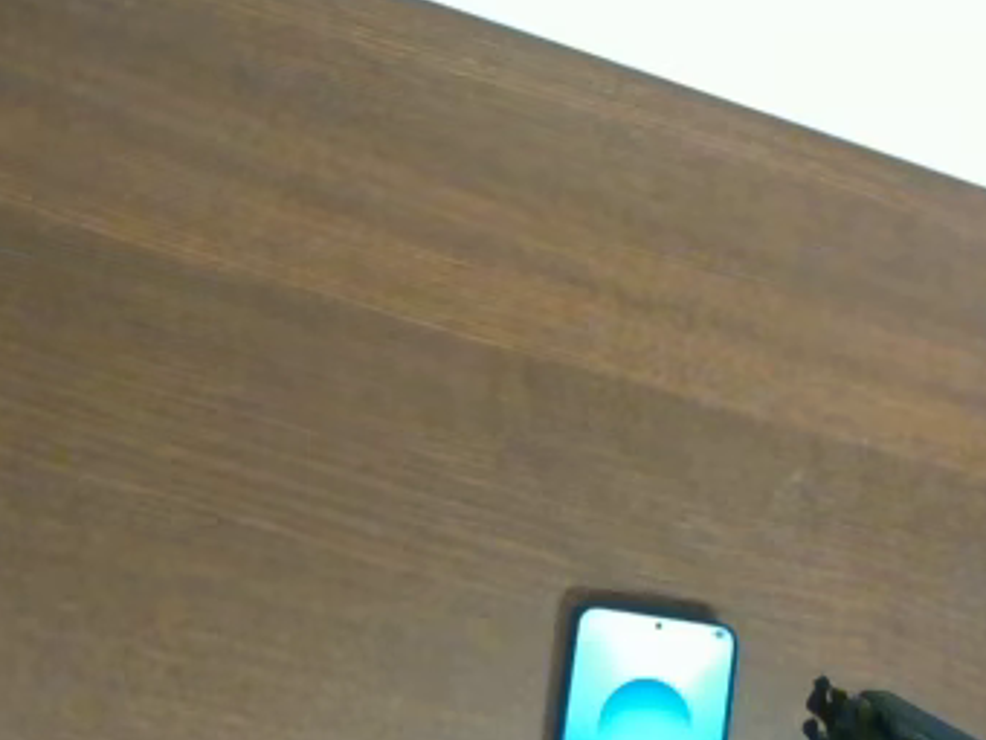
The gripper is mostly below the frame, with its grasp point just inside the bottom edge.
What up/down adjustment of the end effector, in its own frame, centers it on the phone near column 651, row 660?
21.1 cm down
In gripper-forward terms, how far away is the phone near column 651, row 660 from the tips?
approx. 24.8 cm
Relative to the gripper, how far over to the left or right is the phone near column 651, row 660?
10.7 cm to the right
